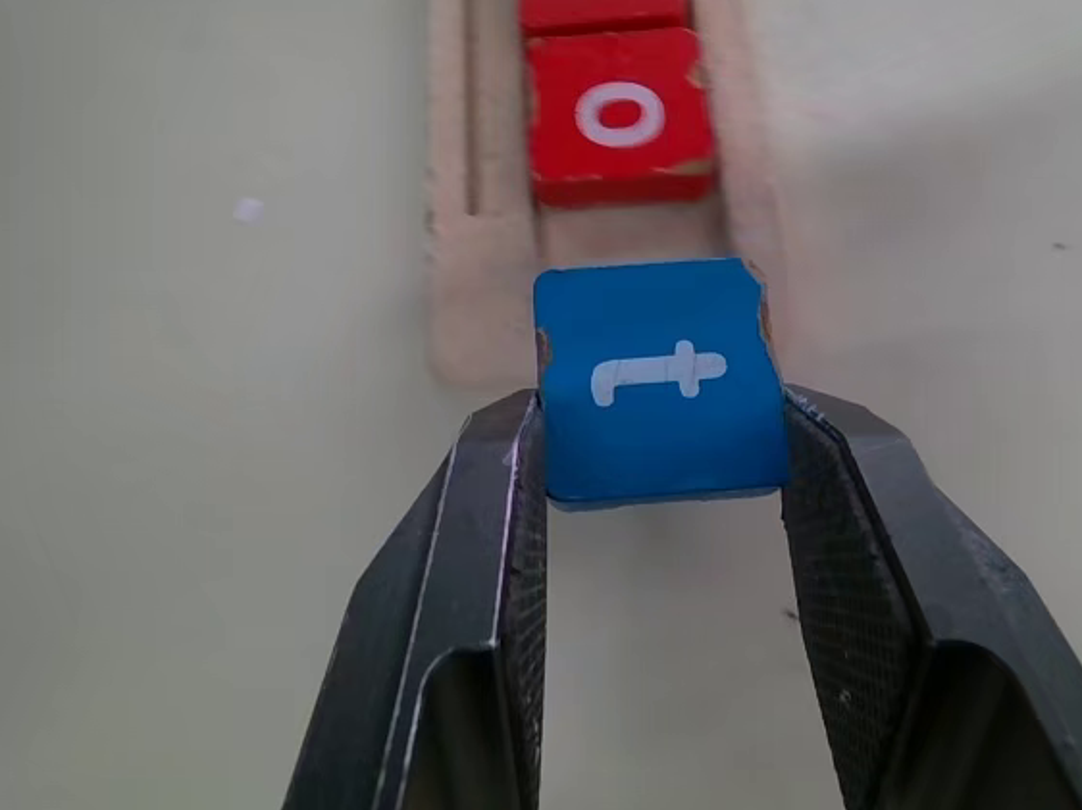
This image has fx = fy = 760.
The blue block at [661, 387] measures 3.0 cm across.
